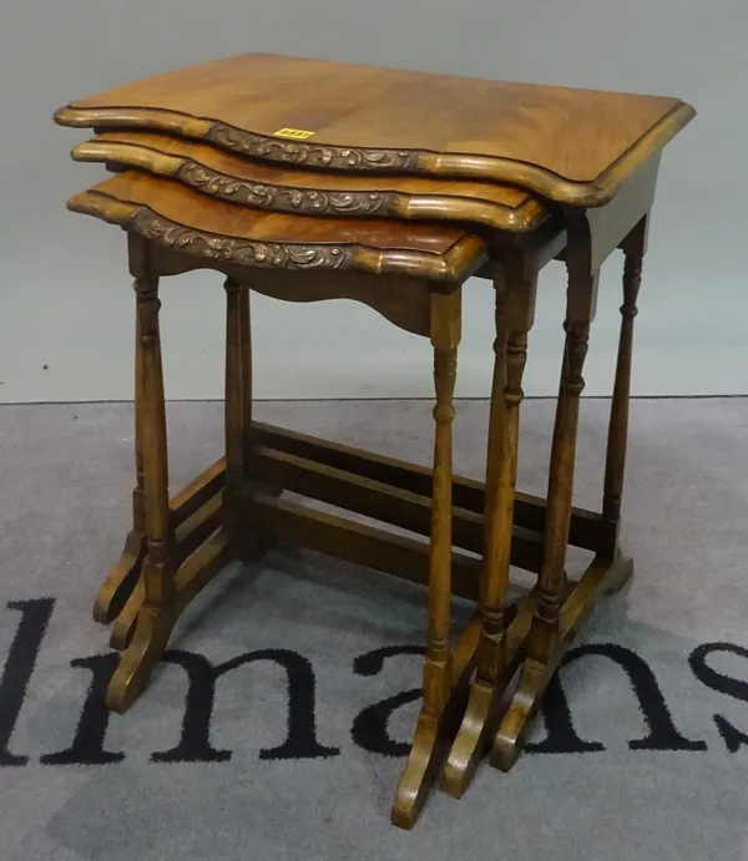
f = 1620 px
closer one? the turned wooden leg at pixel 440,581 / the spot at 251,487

The turned wooden leg at pixel 440,581

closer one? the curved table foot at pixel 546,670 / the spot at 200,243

The spot at 200,243

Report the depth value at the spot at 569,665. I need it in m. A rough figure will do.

1.5 m

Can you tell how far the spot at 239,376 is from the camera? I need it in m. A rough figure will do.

1.6 m

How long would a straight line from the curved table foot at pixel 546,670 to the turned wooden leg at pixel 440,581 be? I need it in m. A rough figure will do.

0.2 m

